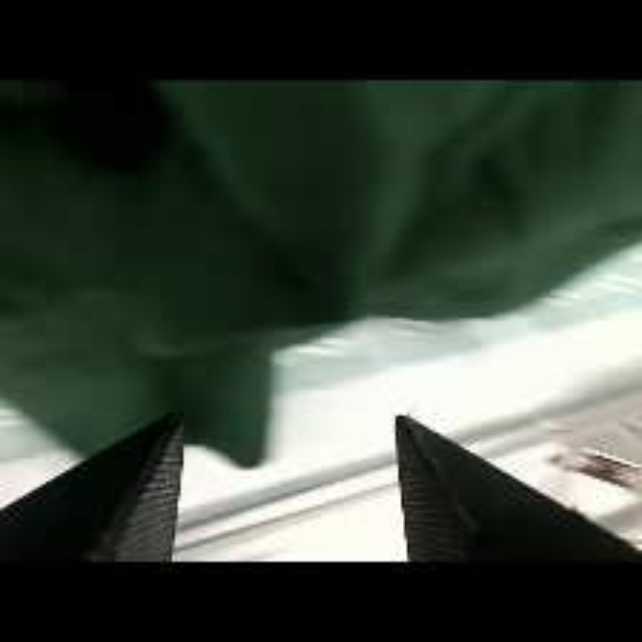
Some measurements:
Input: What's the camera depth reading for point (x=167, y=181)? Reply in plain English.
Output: About 17.9 cm from the camera.
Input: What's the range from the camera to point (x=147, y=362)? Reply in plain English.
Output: It's 21.5 cm away.
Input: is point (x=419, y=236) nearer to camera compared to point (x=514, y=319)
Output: Yep
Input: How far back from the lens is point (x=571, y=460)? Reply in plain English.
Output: Looks like 38.8 cm.
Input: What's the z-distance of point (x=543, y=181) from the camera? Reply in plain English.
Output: Estimated at 24.1 cm.
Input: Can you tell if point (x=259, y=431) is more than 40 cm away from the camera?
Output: Nope
